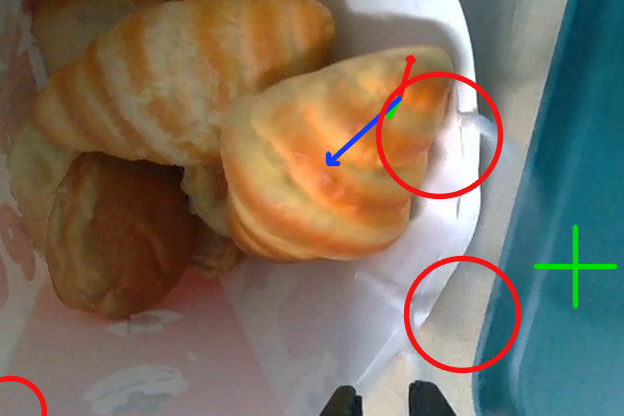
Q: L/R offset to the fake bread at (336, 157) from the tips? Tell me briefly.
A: 0.014 m to the left, roughly.
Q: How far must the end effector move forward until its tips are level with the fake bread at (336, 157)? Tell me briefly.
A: 0.071 m along the approach axis.
